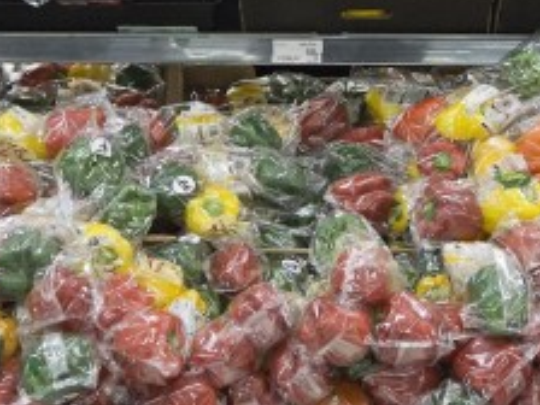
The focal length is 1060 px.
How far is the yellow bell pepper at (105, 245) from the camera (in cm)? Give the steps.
Edge pixels: (84, 224), (130, 267)
Physical size ≈ 11.0 cm
Apparent size = √((130 − 84)² + (267 − 224)²) = 63 px
Distance from the camera = focal length × physical size / apparent size = 1060 × 11.0 / 63 = 185.1 cm
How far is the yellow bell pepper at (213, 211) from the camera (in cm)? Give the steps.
Edge pixels: (184, 211), (242, 211)
Physical size ≈ 11.1 cm
Apparent size = 242 − 184 = 58 px
Distance from the camera = focal length × physical size / apparent size = 1060 × 11.1 / 58 = 202.9 cm
